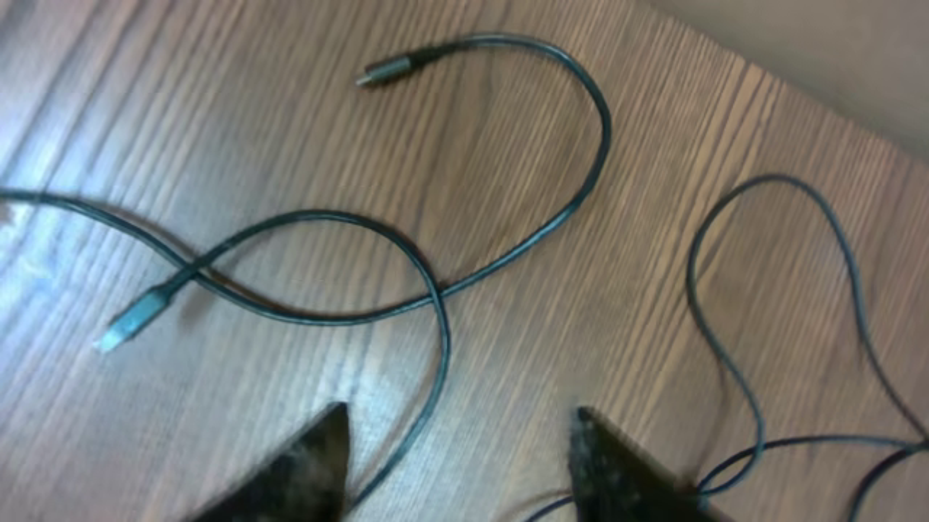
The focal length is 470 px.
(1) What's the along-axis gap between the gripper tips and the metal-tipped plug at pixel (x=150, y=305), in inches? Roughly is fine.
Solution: ~4 in
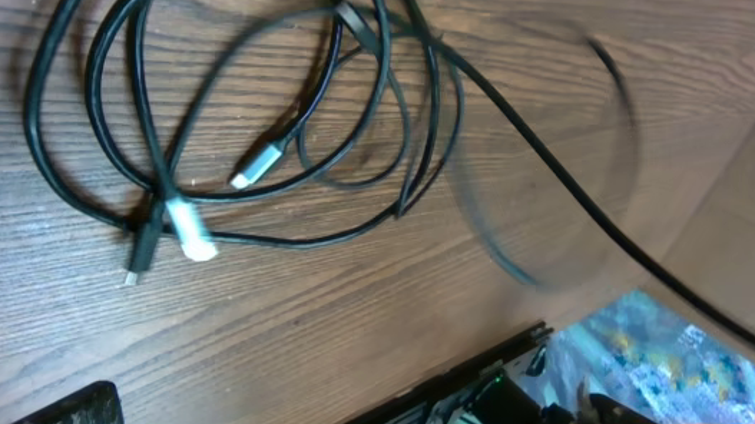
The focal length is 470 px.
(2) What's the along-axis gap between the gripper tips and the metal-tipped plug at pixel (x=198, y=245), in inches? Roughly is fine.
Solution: ~5 in
